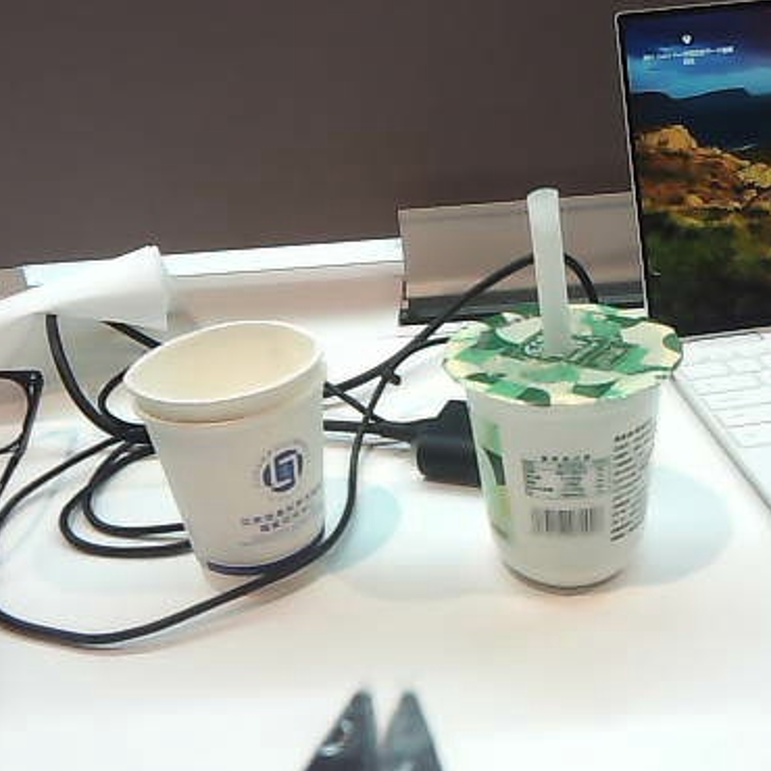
1. Next, the distance between the paper cup seen at column 236, row 442 and the straw seen at column 551, row 276. A rough figure will do. Answer in a sentence.
My estimate is 132 millimetres.
2. 30 millimetres of clearance, enough for the paper cup? True or false?
False.
3. Please tell me how long the paper cup is. A rough figure will do. Answer in a sentence.
It measures roughly 99 millimetres.
4. Estimate how far from the lens the straw is. A rough figure will do. Tell me briefly.
342 millimetres from the camera.
